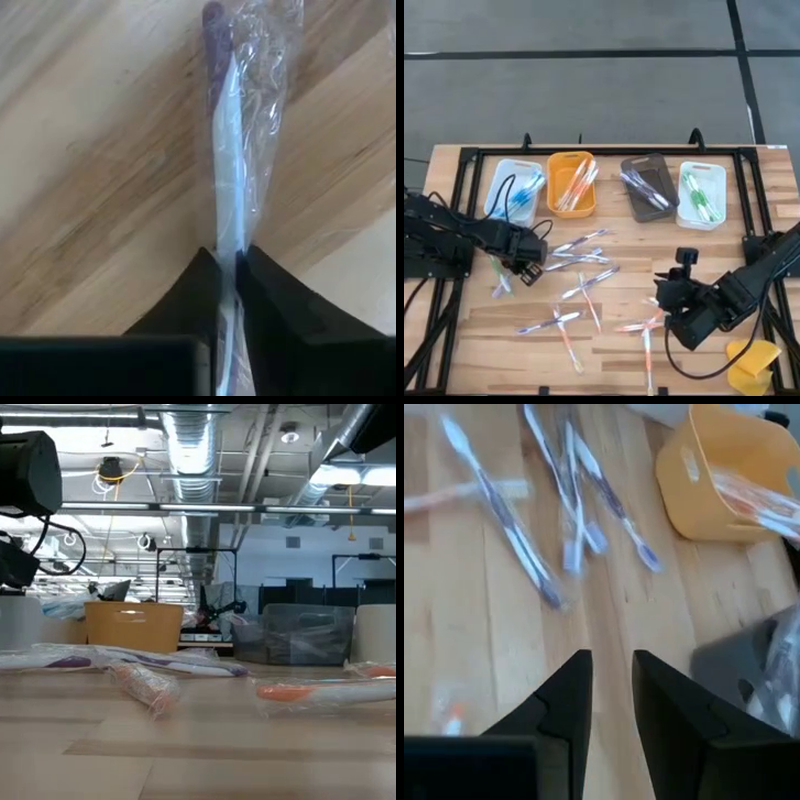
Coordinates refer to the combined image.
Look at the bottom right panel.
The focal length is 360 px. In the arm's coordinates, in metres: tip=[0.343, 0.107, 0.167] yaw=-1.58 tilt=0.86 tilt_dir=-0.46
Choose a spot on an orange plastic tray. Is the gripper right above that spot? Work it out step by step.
Orange plastic tray: at (694, 501)
Going straight down, the gripper lands at: (482, 713)
Error right in the image ≈ 0.187 m
Error up in the image ≈ 0.218 m
Image right, in the arm's axes = (cos(yaw), sin(yaw)) = (cos(-1.58), sin(-1.58)) = (-0.009, -1.000)
Image up, in the arm's axes = (-sin(yaw), cos(yaw)) = (1.000, -0.009)
Move = error right · image right + error up · image up = 0.187 · (-0.009, -1.000) + 0.218 · (1.000, -0.009) = (0.216, -0.189) m
New position = tip + move = (0.343, 0.107) + (0.216, -0.189) = (0.559, -0.082) m
Distance to move = √(0.216² + (-0.189)²) = 0.287 m
Lined up (within 0.02 m)? 0.287 ≥ 0.02, so no
